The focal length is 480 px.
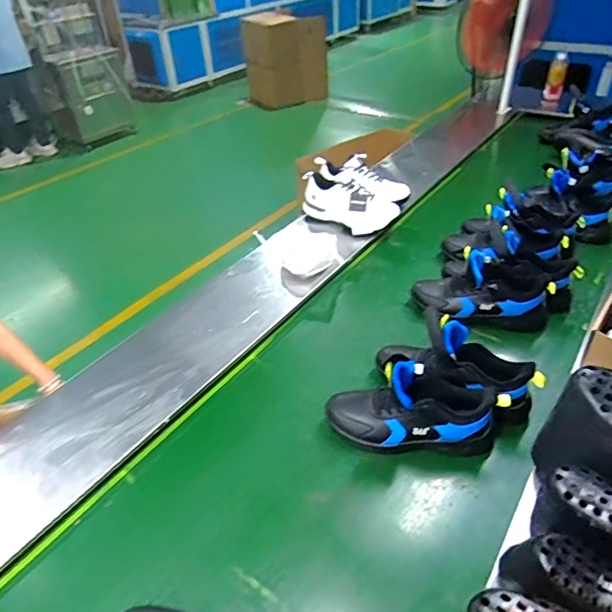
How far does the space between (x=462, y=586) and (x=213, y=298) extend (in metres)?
0.791

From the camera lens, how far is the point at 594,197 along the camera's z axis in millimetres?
1404

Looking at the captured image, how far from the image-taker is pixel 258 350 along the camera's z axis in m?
1.051

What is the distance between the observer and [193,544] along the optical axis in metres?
0.739

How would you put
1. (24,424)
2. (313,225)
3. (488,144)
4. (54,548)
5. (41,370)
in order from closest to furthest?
1. (54,548)
2. (24,424)
3. (41,370)
4. (313,225)
5. (488,144)

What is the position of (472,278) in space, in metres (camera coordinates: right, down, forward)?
(0.365, -0.060, 1.054)

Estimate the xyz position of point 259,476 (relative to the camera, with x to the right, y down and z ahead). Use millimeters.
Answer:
(-78, 286, 810)

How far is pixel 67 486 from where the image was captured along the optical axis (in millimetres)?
799

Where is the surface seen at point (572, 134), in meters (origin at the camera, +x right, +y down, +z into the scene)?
(1.077, -0.696, 1.951)

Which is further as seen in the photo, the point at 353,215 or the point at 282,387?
the point at 353,215

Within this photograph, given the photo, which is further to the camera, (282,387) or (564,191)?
(564,191)

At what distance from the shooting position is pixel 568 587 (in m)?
0.511

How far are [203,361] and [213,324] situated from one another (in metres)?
0.120

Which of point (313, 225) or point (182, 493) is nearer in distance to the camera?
point (182, 493)

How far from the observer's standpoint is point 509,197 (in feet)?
4.200

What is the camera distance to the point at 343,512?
77.1cm

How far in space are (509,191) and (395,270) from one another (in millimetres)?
357

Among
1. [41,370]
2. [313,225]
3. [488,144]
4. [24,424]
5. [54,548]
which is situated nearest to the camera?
[54,548]

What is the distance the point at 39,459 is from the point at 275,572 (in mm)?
454

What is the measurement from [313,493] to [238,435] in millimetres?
174

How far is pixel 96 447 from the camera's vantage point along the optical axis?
0.839 m

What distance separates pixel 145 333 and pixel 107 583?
53.7cm

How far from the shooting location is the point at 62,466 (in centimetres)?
82.1
